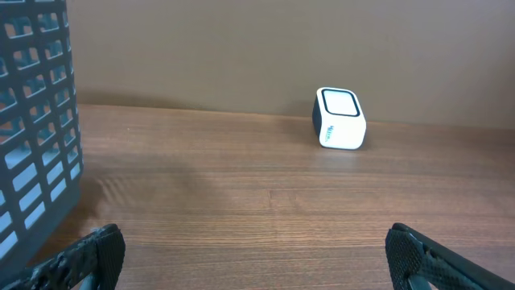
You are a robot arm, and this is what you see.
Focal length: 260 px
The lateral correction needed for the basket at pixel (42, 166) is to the left.
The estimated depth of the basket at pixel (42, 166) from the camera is 24 centimetres.
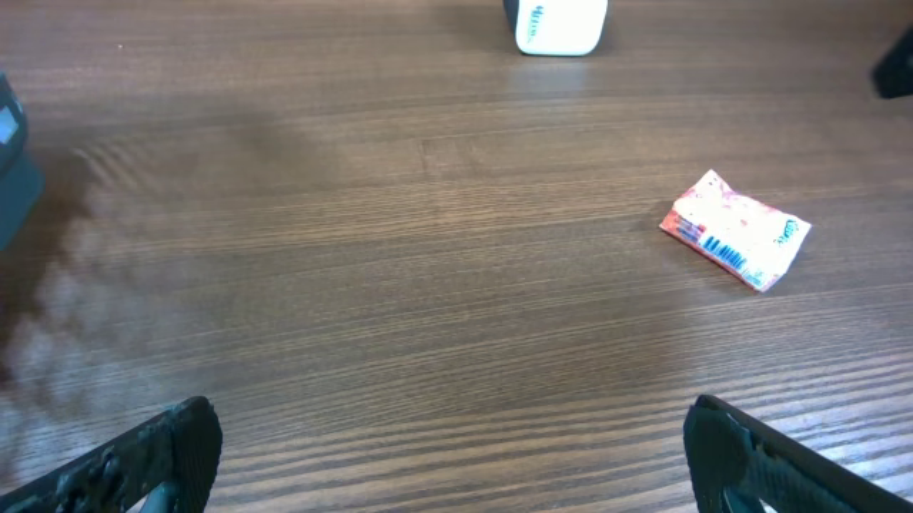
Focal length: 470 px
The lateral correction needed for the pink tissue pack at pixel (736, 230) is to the right.
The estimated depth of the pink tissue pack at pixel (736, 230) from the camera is 29 centimetres.
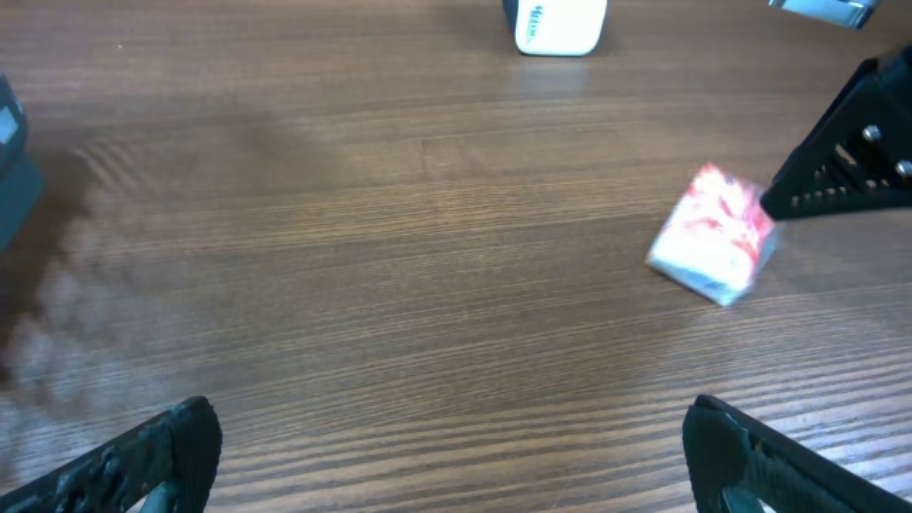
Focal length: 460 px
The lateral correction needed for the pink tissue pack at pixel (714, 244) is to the right.
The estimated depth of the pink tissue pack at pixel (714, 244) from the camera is 28 centimetres.
